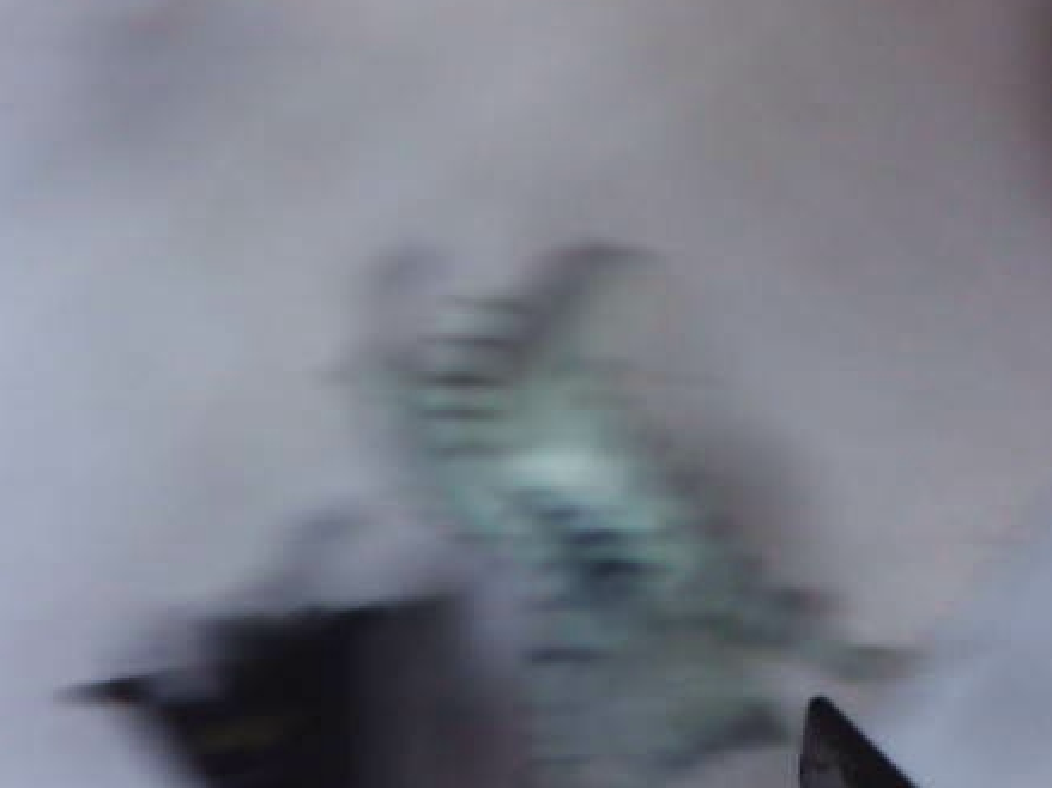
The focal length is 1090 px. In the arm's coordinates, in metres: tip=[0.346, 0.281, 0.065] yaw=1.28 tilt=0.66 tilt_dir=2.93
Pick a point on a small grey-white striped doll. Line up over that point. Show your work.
Small grey-white striped doll: pixel (583, 523)
Spot straight below the gripper: (429, 643)
Gap right in the image ≈ 0.018 m
Gap up in the image ≈ 0.015 m
Image right, in the arm's axes = (cos(yaw), sin(yaw)) = (cos(1.28), sin(1.28)) = (0.287, 0.958)
Image up, in the arm's axes = (-sin(yaw), cos(yaw)) = (-0.958, 0.287)
Move = gap right × image right + gap up × image up = 0.018 × (0.287, 0.958) + 0.015 × (-0.958, 0.287) = (-0.009, 0.022) m
Target = tip + move = (0.346, 0.281) + (-0.009, 0.022) = (0.337, 0.303) m
Length of the move = √((-0.009)² + 0.022²) = 0.024 m
Already lined up (within 0.02 m)? 0.024 ≥ 0.02, so no
